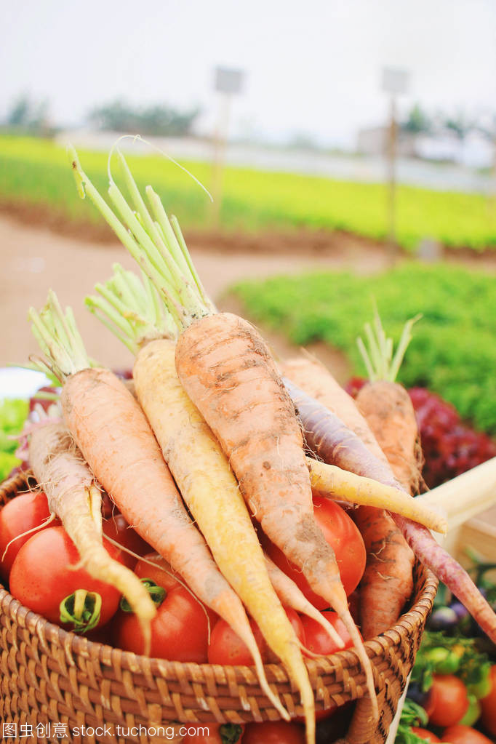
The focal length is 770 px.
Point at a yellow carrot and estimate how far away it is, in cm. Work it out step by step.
Location: (370, 494)
Opposite edges: (309, 470), (446, 523)
Size in pixels = √((446 − 309)² + (523 − 470)²) = 147 px
Real size ≈ 7.5 cm
Distance = focal length × real size / size in pixels = 770 × 7.5 / 147 = 39.3 cm
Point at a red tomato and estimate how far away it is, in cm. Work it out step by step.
Location: (57, 576)
Opposite edges: (15, 557), (118, 604)
Size in pixels = √((118 − 15)² + (604 − 557)²) = 113 px
Real size ≈ 5.3 cm
Distance = focal length × real size / size in pixels = 770 × 5.3 / 113 = 36.1 cm
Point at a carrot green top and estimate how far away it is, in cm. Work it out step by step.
Location: (151, 243)
Opposite edges: (70, 146), (203, 316)
Size in pixels = √((203 − 70)² + (316 − 146)²) = 216 px
Real size ≈ 12.7 cm
Distance = focal length × real size / size in pixels = 770 × 12.7 / 216 = 45.3 cm
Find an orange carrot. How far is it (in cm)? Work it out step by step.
Location: (236, 396)
Opposite edges: (75, 156), (374, 709)
Size in pixels = √((374 − 75)² + (709 − 156)²) = 629 px
Real size ≈ 33.8 cm
Distance = focal length × real size / size in pixels = 770 × 33.8 / 629 = 41.4 cm
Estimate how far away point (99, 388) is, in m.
0.453
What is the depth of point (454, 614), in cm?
55.6
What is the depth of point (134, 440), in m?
0.430
